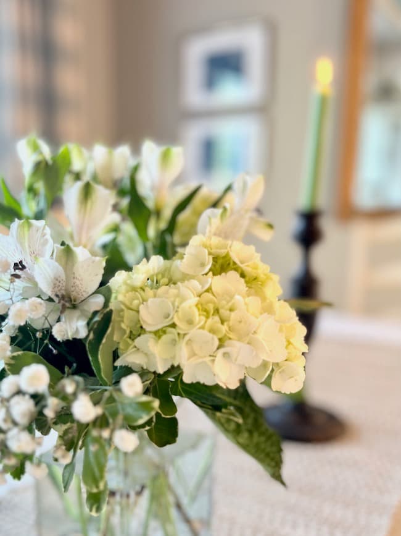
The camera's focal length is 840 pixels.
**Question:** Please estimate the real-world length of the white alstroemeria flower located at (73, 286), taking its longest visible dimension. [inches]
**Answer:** 2.5

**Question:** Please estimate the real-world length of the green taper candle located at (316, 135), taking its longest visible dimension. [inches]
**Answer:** 6.5

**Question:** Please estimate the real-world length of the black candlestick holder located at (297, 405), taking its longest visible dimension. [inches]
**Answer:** 9.7

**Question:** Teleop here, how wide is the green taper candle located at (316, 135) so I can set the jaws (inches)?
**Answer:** 0.7

